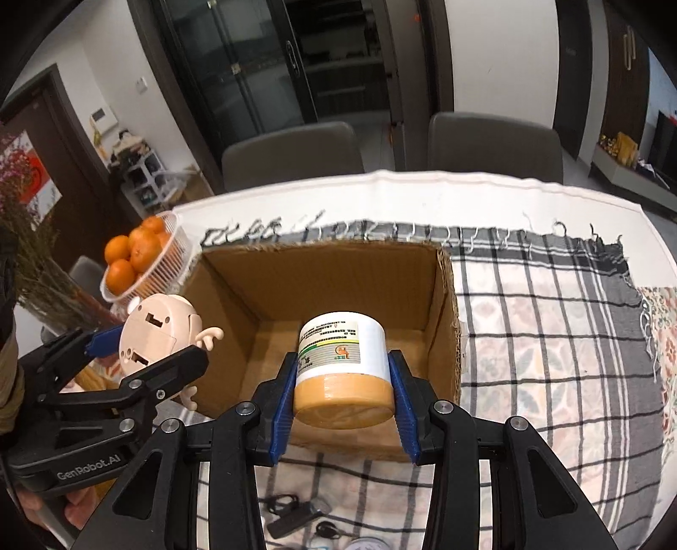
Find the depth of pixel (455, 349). Its depth is about 13.9 cm.
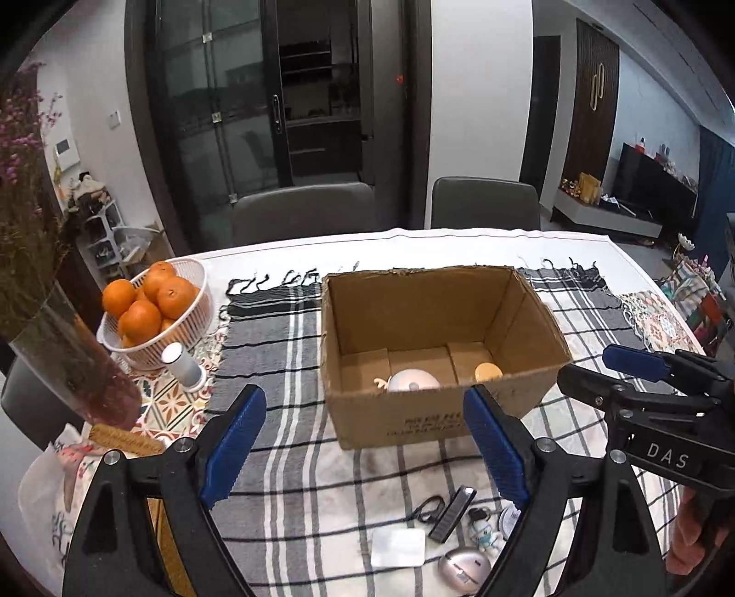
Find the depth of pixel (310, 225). Its depth is about 66.3 cm.
